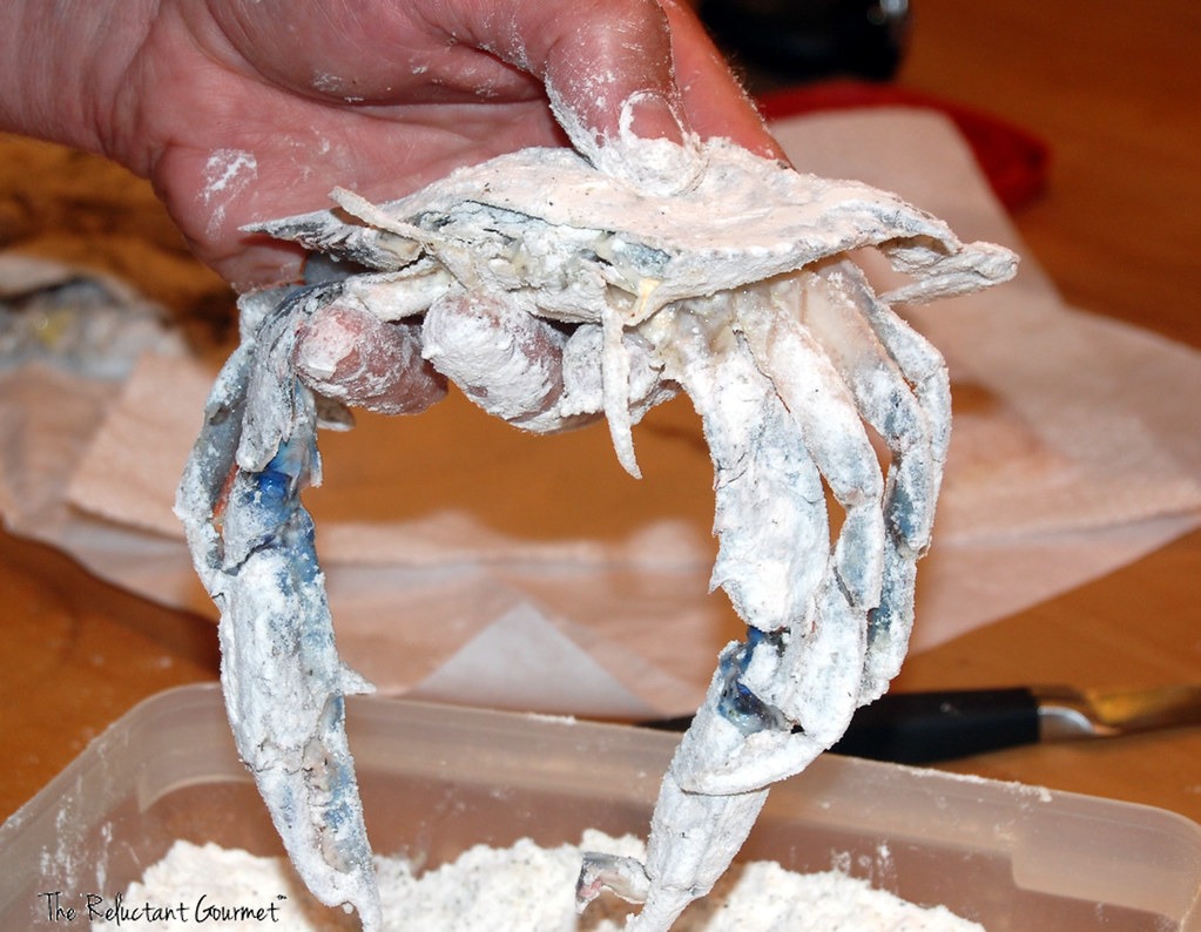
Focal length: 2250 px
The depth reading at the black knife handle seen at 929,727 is fifty-three centimetres.
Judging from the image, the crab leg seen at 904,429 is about eight centimetres long.
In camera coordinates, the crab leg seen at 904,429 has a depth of forty-two centimetres.
